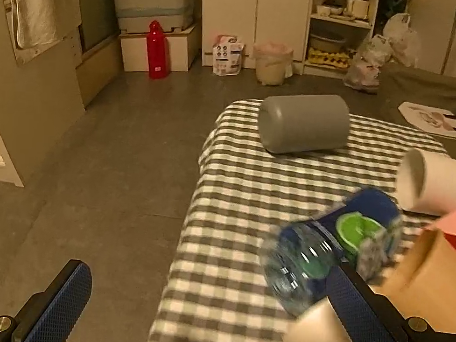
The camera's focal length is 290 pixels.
If I'm looking through this camera, how far away is the blue plastic bottle at (x=336, y=244), in inches? Format: JSON

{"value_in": 6.5}

What gripper opening do I need for the grey cup at (x=305, y=129), in inches? Format: JSON

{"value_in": 2.7}

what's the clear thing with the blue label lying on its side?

a plastic bottle

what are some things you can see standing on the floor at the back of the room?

a red bottle, a bag, a bin

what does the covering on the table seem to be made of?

checkered fabric

